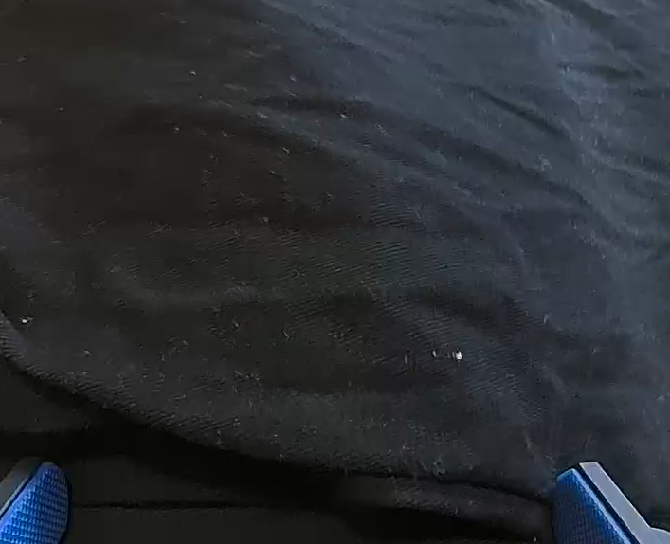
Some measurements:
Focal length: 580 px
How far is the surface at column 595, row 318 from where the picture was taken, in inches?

Around 5.5 in

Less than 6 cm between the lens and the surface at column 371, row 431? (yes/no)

No

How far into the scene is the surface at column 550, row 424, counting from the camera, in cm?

Around 12.4 cm

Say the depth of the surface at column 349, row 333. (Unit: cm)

Around 11.7 cm

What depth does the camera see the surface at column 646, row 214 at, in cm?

Around 16.7 cm

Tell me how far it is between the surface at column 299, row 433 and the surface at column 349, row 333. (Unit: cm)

Around 2.2 cm

